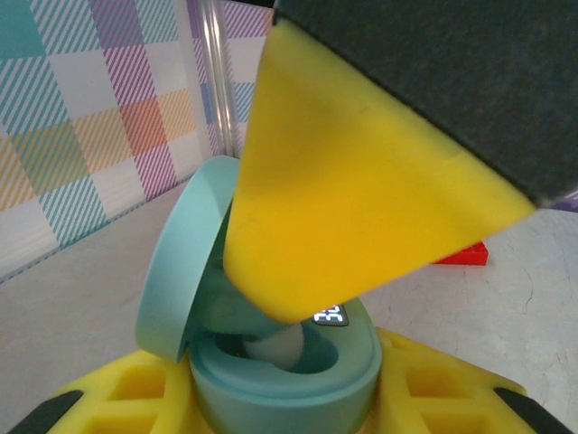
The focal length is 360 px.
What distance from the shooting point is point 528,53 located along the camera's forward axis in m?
0.034

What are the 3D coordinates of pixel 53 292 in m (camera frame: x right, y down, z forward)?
(-0.284, 0.092, 0.433)

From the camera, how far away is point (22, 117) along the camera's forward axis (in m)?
0.469

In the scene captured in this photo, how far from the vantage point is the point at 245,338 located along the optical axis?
0.222 ft

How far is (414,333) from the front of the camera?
1.118 ft

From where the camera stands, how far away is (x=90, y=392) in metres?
0.059

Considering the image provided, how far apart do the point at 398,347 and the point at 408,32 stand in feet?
0.201

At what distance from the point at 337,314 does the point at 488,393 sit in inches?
1.24

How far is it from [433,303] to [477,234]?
0.377 metres

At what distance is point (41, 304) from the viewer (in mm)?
415

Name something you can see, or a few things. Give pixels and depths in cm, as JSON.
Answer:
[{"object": "pale earbud", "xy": [282, 347], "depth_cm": 6.8}, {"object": "mint charging case", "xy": [298, 384], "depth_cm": 5.6}]

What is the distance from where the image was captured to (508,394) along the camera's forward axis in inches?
2.29

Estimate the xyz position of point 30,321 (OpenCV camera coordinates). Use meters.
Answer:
(-0.282, 0.115, 0.390)

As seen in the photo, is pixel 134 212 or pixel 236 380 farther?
pixel 134 212

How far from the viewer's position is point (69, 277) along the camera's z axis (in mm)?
457

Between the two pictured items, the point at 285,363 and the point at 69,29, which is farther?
the point at 69,29

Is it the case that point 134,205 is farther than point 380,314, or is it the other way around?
point 134,205

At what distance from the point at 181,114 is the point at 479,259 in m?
0.598
